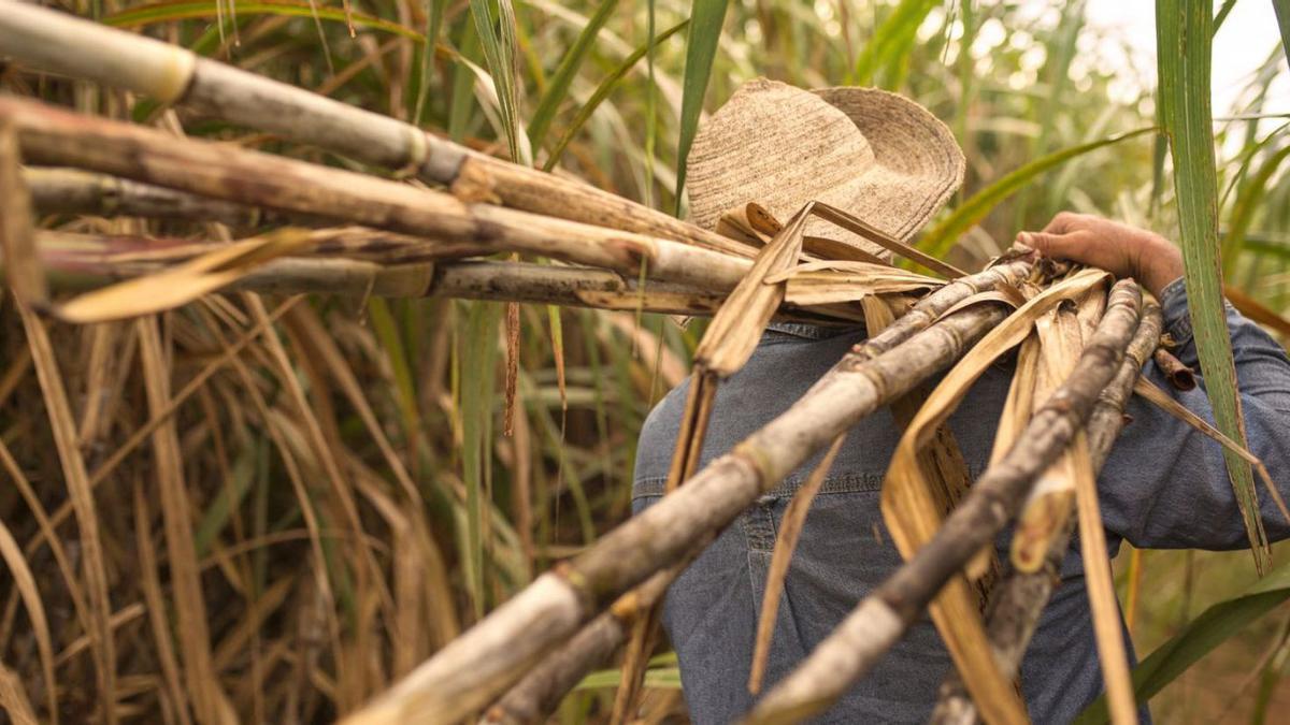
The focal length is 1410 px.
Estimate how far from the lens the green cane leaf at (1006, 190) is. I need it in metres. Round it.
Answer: 1.7
